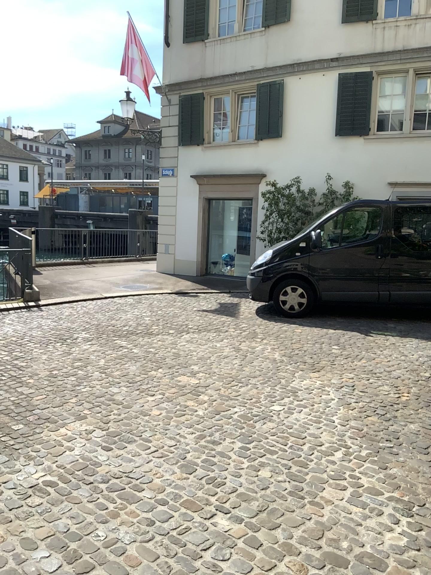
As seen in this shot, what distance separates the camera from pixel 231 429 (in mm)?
3475

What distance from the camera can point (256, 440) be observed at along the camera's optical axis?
3299 mm

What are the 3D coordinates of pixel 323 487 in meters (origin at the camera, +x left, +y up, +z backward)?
(-0.60, -1.14, -2.72)

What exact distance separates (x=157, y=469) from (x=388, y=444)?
5.22 feet

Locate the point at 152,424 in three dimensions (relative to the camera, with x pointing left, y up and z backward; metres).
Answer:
(0.47, -1.02, -3.53)

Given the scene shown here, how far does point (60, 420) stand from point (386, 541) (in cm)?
234

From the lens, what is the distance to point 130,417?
3631 mm

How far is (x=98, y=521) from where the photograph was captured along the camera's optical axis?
2377 mm

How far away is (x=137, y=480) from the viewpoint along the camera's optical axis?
9.04 feet

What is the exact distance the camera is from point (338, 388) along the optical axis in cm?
437

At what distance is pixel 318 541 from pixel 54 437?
1.89 metres

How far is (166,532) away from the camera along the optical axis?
230cm

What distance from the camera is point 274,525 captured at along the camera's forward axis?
7.76 feet

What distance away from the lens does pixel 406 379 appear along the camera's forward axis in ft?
15.4

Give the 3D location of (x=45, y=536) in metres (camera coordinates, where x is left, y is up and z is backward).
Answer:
(0.81, -1.18, -2.26)
